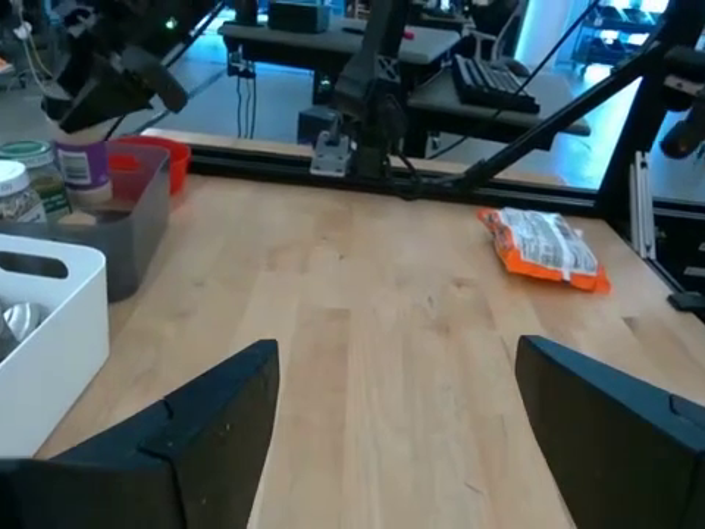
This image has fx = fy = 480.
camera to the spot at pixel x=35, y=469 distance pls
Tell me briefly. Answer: 3.7 centimeters from the camera.
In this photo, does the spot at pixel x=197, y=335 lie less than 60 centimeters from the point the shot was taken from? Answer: yes
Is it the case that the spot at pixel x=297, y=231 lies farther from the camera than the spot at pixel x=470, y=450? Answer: yes
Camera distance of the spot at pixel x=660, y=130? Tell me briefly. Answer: 64.4 centimeters.
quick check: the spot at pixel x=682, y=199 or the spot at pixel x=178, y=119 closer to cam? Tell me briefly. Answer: The spot at pixel x=682, y=199 sits closer.
